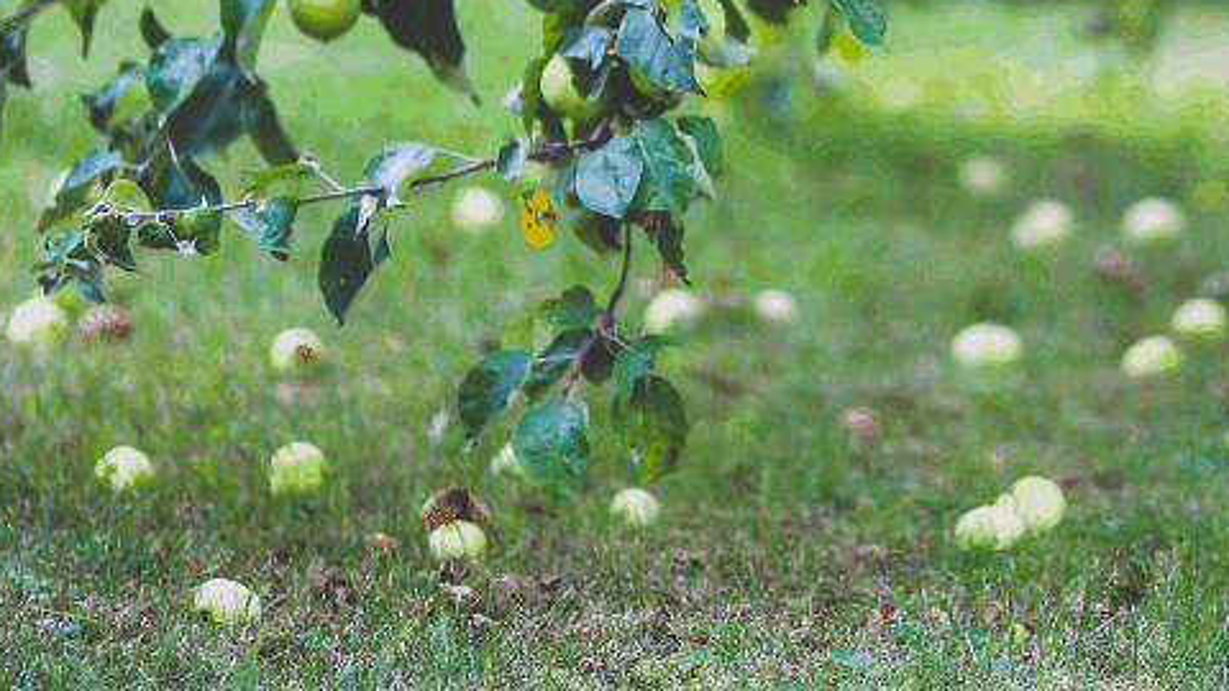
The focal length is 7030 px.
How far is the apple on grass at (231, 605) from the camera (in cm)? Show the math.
Endpoints: (193, 596), (261, 608)
Actual size: about 6.8 cm
Size in the image = sqrt((261 - 193)^2 + (608 - 596)^2) = 69 px
Depth = focal length * actual size / size in the image = 7030 * 6.8 / 69 = 692.8 cm
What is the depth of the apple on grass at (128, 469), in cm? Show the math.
Endpoints: (94, 470), (155, 470)
Actual size: about 6.3 cm
Size in the image = 155 - 94 = 61 px
Depth = focal length * actual size / size in the image = 7030 * 6.3 / 61 = 726.0 cm
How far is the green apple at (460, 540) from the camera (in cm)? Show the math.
Endpoints: (426, 542), (488, 542)
Actual size: about 6.1 cm
Size in the image = 488 - 426 = 62 px
Depth = focal length * actual size / size in the image = 7030 * 6.1 / 62 = 691.7 cm
